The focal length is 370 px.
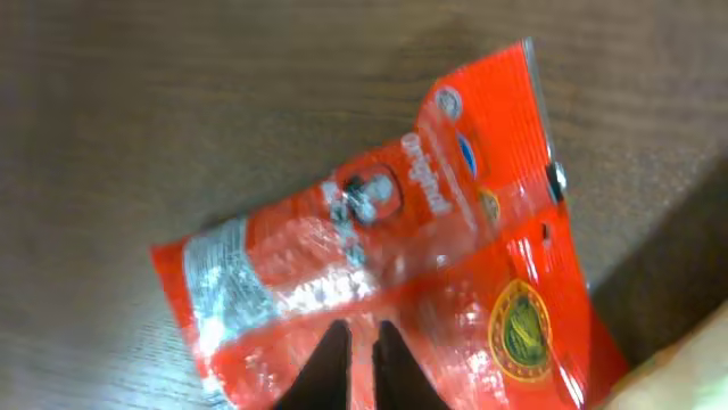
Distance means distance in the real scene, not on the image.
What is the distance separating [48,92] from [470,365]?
251 millimetres

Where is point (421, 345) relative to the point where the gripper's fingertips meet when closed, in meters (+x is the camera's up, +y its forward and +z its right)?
(-0.010, 0.022, 0.019)

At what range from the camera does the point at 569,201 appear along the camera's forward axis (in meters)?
0.13

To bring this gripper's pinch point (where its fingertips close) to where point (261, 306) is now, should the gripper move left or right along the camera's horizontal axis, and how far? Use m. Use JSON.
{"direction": "left", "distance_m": 0.033}

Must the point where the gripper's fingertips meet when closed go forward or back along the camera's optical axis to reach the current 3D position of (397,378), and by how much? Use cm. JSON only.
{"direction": "back", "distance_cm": 3.1}

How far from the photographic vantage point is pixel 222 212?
0.564 ft

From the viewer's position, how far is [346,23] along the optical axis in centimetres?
15.6

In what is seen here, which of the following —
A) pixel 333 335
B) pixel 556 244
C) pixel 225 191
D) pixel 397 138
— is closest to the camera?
pixel 333 335

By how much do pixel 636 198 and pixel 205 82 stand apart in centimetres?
18.5

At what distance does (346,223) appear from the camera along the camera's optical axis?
0.12 metres

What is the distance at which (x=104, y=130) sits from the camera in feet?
0.63

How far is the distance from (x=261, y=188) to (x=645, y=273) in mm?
152

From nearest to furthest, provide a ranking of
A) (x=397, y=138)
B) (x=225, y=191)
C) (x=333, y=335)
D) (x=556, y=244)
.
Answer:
(x=333, y=335) < (x=556, y=244) < (x=397, y=138) < (x=225, y=191)

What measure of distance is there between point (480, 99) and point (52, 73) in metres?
0.23

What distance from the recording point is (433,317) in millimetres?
116

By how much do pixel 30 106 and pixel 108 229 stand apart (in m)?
0.09

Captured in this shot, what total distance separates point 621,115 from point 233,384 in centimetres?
16.4

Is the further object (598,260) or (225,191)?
(225,191)

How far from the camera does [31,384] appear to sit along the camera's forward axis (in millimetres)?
204

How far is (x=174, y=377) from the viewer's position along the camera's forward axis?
0.18m

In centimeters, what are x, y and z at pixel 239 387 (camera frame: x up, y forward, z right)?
(-6.3, 12.5, -4.1)

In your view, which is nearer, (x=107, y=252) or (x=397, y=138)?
(x=397, y=138)

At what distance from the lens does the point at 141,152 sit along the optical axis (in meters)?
0.18

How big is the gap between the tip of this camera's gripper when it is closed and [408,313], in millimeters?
27

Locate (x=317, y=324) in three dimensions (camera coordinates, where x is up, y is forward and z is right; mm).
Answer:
(-39, 120, -14)

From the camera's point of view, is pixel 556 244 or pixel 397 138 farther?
pixel 397 138

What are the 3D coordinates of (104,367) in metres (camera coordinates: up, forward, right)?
(-0.085, 0.191, -0.134)
